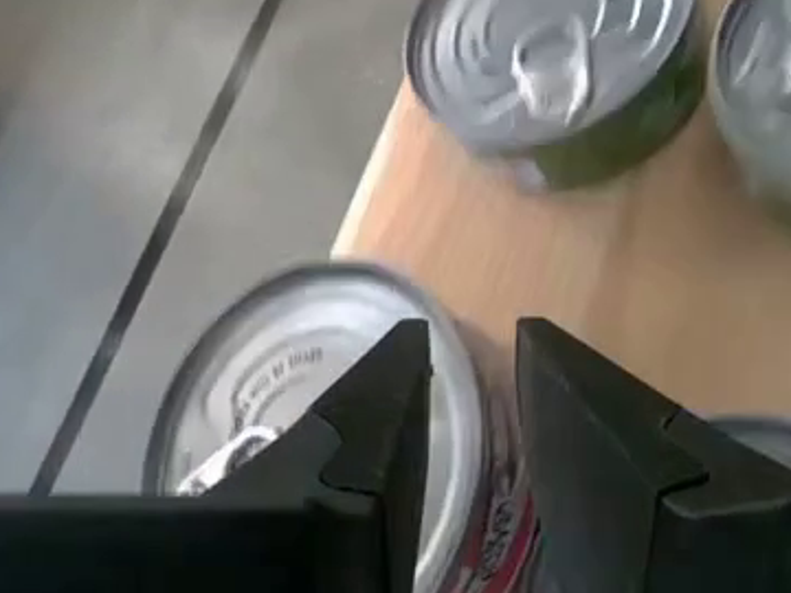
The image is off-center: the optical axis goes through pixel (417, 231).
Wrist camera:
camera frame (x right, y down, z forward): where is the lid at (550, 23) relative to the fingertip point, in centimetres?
(2.7, -7.6, 8.7)

